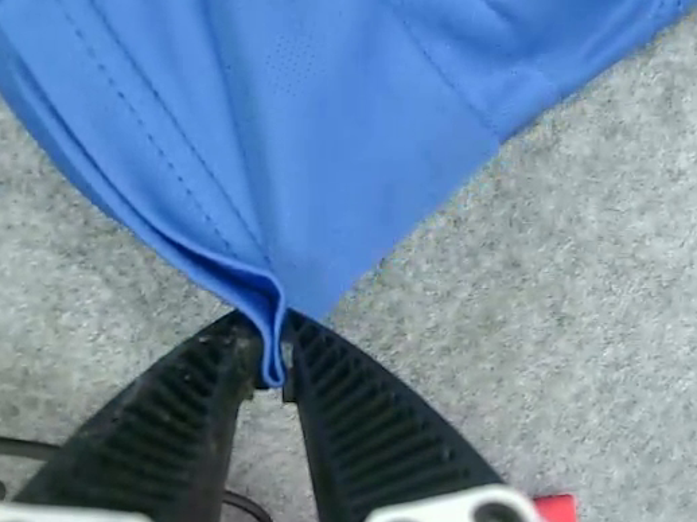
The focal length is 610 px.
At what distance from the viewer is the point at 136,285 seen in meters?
0.159

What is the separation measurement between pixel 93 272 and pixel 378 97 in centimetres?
8.7

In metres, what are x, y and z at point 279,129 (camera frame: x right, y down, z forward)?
(-0.017, -0.033, 0.152)

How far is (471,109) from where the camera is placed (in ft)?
0.561

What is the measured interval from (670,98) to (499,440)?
0.128m

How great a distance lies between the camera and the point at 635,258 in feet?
0.707

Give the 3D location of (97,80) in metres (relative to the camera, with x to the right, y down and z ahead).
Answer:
(-0.056, -0.040, 0.133)

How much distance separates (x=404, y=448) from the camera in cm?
9.3

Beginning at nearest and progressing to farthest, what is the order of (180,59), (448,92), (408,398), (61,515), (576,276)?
1. (61,515)
2. (408,398)
3. (180,59)
4. (448,92)
5. (576,276)

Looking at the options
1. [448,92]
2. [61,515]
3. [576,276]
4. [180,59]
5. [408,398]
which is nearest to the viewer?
[61,515]

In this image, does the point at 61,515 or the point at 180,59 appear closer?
the point at 61,515

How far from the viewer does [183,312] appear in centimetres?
16.5

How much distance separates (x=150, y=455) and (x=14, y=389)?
0.299 ft

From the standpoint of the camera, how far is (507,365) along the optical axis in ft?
0.698

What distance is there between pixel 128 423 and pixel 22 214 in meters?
0.078

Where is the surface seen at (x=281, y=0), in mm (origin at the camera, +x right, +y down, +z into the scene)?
(-16, -63, 145)

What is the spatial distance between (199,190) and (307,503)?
11.3cm

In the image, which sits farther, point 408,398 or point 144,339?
point 144,339

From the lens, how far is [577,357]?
0.730 feet

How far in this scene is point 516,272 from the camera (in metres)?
0.201

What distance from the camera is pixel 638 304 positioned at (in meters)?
0.223

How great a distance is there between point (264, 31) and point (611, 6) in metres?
0.099

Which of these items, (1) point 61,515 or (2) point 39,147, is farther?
(2) point 39,147
